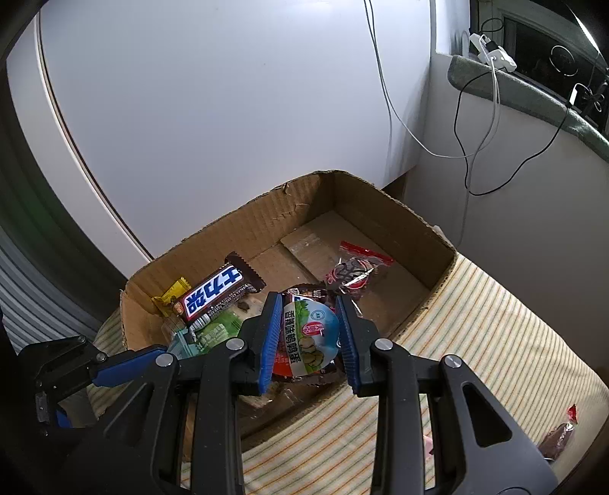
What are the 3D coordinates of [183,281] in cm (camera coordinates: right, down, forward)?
(-12.3, 4.2, 21.1)

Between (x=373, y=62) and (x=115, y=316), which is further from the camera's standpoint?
(x=373, y=62)

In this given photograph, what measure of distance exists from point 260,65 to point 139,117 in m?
0.14

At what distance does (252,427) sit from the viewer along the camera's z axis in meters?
0.14

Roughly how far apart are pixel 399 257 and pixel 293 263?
109 mm

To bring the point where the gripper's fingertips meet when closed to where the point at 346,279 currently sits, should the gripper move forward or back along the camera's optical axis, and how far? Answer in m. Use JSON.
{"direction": "forward", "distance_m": 0.054}

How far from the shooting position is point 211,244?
0.708ft

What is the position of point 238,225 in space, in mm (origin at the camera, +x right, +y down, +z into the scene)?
(-66, -14, 226)

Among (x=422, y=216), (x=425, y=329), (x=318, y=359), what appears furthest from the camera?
(x=422, y=216)

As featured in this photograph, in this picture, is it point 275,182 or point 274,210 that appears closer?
point 274,210

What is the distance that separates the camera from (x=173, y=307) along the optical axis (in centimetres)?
14.8

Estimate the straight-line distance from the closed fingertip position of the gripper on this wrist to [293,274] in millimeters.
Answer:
106

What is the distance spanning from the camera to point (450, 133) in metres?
0.42

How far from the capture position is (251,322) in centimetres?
9.8

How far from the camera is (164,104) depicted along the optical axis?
163 mm

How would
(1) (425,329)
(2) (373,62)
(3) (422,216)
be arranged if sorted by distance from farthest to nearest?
(3) (422,216)
(2) (373,62)
(1) (425,329)

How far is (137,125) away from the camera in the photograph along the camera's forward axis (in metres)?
0.16

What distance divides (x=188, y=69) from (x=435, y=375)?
27.6 cm

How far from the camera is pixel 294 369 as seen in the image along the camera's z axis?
10.0 centimetres

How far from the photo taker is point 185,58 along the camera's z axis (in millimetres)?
147

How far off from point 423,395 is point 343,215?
21.2 centimetres

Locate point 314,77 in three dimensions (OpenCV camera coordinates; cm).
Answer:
(1.0, -20.7, 24.8)

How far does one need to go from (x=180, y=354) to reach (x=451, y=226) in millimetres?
662

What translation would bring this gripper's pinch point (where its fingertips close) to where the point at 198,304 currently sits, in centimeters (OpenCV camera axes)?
(-7.9, 1.0, 2.3)

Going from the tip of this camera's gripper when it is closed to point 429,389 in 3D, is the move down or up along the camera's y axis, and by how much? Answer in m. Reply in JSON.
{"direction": "down", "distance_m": 0.017}

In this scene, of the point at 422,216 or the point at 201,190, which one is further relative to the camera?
the point at 422,216

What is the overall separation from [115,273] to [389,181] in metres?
0.56
